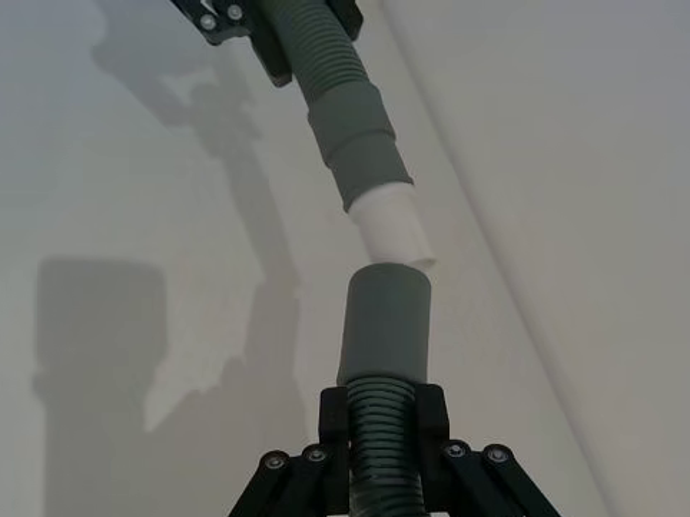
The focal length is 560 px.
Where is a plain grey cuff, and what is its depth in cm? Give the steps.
Pixel: (387, 322)
Endpoints: (382, 373), (388, 263)
Size in pixels = √((388 - 382)² + (373 - 263)²) = 110 px
Physical size ≈ 3.6 cm
Distance = focal length × physical size / size in pixels = 560 × 3.6 / 110 = 18.3 cm
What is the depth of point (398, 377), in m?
0.170
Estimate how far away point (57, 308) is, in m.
0.231
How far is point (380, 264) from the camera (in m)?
0.181
